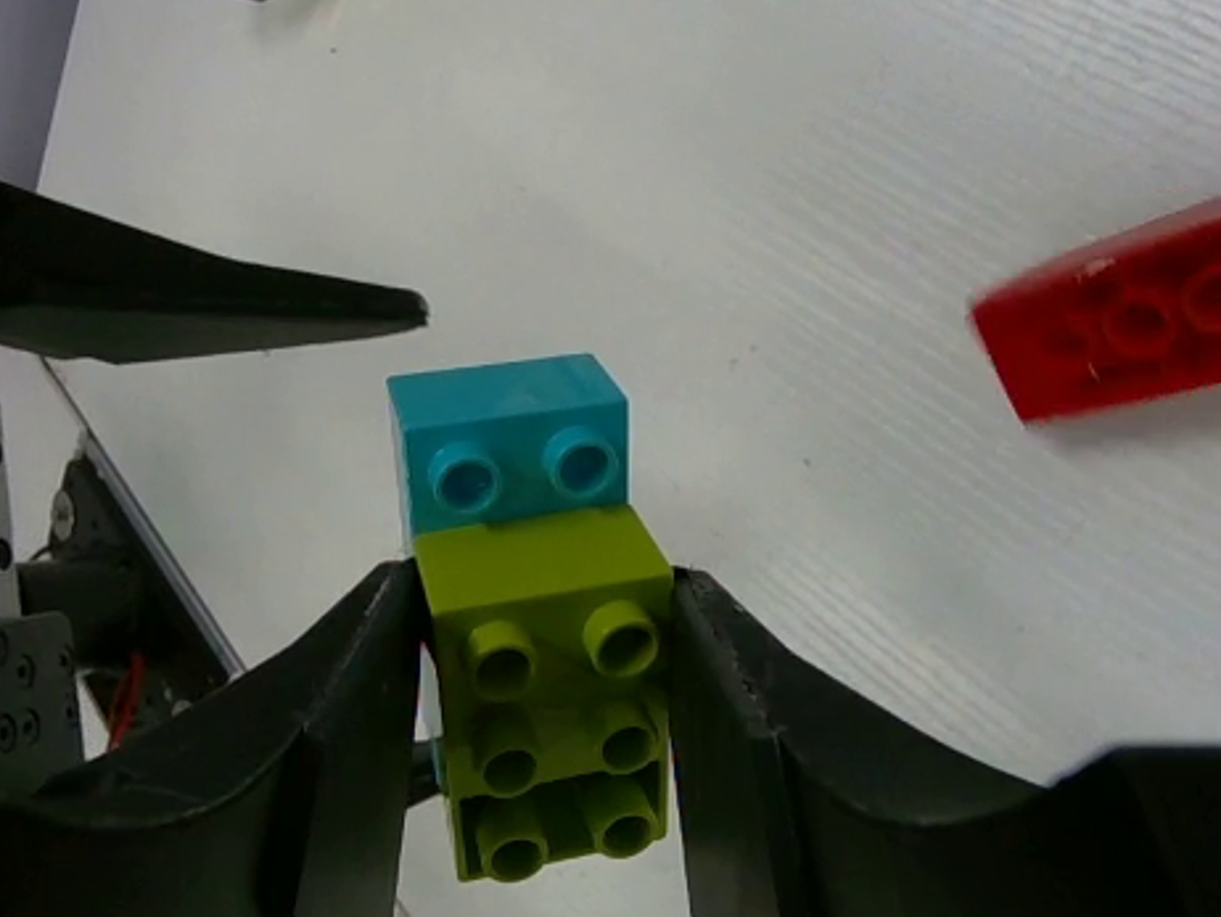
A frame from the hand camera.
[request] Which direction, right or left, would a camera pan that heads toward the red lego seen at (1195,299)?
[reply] right
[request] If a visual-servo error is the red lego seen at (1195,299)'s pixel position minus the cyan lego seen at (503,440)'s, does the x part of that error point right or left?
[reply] right
